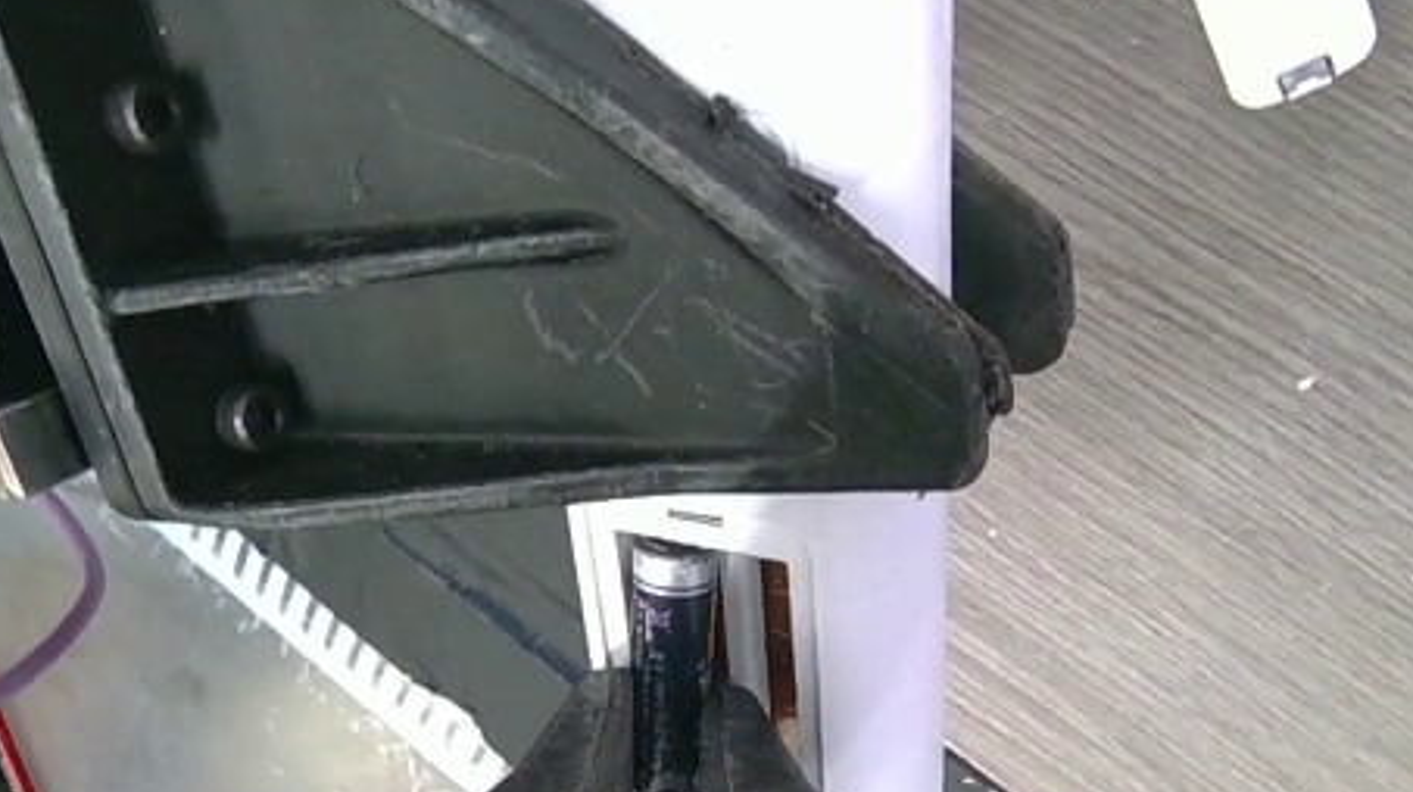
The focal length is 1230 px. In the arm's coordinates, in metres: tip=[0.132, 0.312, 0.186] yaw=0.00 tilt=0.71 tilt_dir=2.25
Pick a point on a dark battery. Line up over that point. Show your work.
Dark battery: at (678, 628)
Going straight down, the gripper lands at: (1012, 425)
Offset right in the image ≈ 0.005 m, ignoring height (the point only appears left of the landing spot because of the viewpoint)
Offset up in the image ≈ 0.014 m, ignoring height (the point only appears below the landing spot because of the viewpoint)
Image right, in the arm's axes = (cos(yaw), sin(yaw)) = (cos(0.00), sin(0.00)) = (1.000, 0.000)
Image up, in the arm's axes = (-sin(yaw), cos(yaw)) = (0.000, 1.000)
Move = offset right × image right + offset up × image up = 0.005 × (1.000, 0.000) + 0.014 × (0.000, 1.000) = (0.005, 0.014) m
Target = tip + move = (0.132, 0.312) + (0.005, 0.014) = (0.137, 0.326) m
Distance to move = √(0.005² + 0.014²) = 0.015 m
Lined up already (within 0.02 m)? 0.015 < 0.02, so yes
